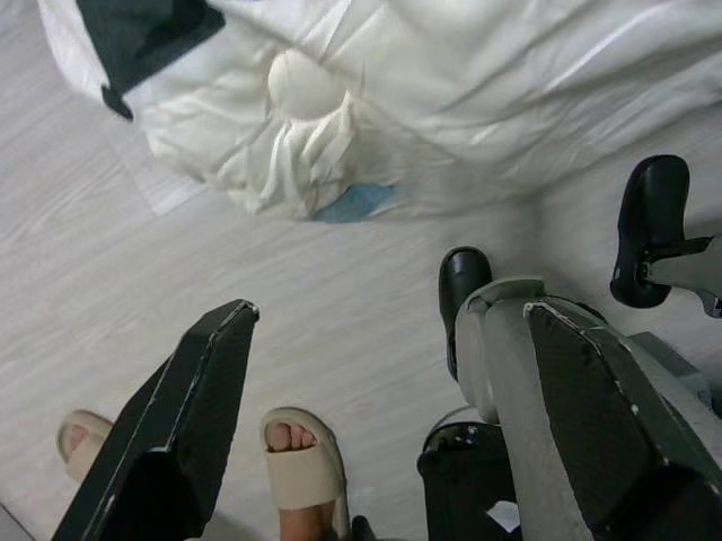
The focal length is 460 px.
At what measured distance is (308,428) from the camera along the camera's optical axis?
2.266 ft

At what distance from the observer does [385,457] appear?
70.4 centimetres

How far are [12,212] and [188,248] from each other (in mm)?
293

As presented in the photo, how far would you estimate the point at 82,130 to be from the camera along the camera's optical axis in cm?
66.6

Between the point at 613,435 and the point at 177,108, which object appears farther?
the point at 177,108

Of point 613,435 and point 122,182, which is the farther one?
point 122,182

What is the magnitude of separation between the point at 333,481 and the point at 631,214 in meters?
0.574

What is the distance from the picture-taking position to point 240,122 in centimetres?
23.2

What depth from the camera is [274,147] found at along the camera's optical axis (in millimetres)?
248

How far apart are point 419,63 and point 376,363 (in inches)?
21.10

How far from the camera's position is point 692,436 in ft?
0.222

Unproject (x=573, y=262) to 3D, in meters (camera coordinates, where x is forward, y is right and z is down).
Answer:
(0.634, 0.287, -0.009)

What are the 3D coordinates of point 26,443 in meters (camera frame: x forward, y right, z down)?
(0.757, -0.562, 0.290)

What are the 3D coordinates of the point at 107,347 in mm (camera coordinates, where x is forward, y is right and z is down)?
(713, -403, 124)

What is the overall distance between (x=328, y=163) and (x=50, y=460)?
2.641ft

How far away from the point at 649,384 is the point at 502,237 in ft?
1.891

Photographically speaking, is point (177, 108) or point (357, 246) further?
point (357, 246)

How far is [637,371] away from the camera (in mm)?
78

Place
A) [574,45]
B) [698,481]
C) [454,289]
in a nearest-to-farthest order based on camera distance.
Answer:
[698,481] → [574,45] → [454,289]

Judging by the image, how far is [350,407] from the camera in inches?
27.29

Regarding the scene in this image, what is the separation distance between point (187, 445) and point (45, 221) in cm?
78.5

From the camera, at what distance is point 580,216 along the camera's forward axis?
622 mm

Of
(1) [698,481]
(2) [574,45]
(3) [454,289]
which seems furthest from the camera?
(3) [454,289]
